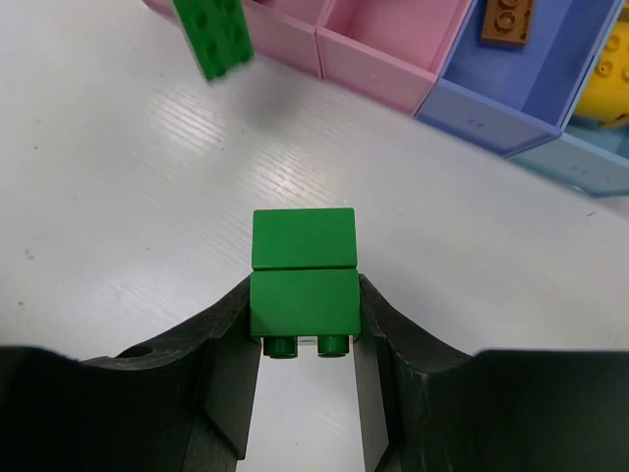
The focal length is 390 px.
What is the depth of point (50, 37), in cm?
30.1
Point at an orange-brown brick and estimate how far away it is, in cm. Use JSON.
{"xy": [506, 20], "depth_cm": 27.3}
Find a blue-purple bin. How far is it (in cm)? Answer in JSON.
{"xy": [491, 108], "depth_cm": 21.6}
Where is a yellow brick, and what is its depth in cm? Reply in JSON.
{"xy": [611, 74], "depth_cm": 24.1}
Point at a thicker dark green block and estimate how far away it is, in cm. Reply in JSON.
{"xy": [303, 264], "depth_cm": 11.2}
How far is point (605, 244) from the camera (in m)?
0.283
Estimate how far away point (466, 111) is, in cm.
23.6
